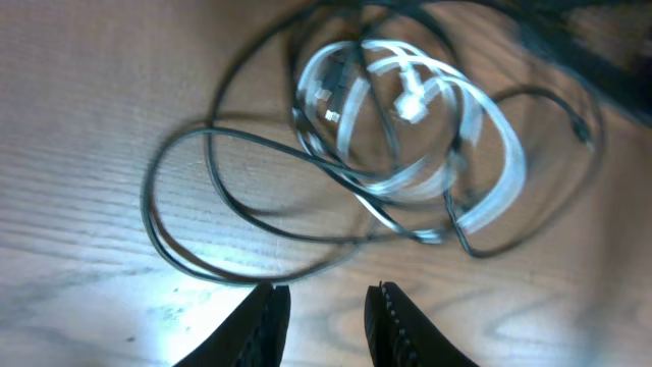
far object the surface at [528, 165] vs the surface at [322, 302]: The surface at [528, 165]
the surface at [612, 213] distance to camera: 365 mm
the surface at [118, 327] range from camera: 219 mm
